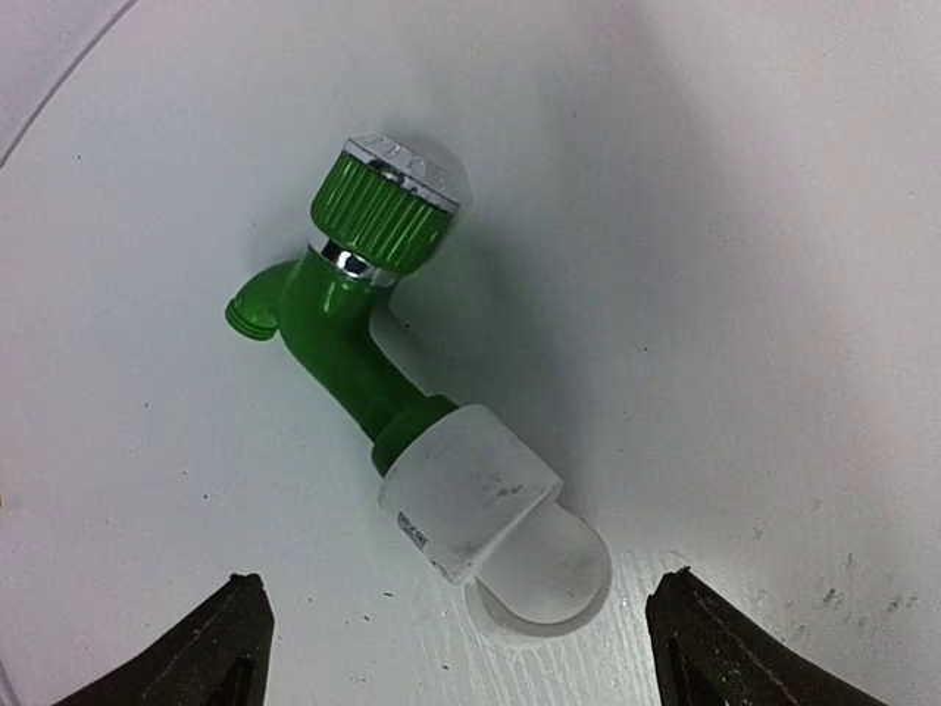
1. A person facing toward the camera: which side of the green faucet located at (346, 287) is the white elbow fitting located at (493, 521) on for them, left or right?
left
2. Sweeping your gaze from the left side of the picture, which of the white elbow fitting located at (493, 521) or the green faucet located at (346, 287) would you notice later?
the white elbow fitting
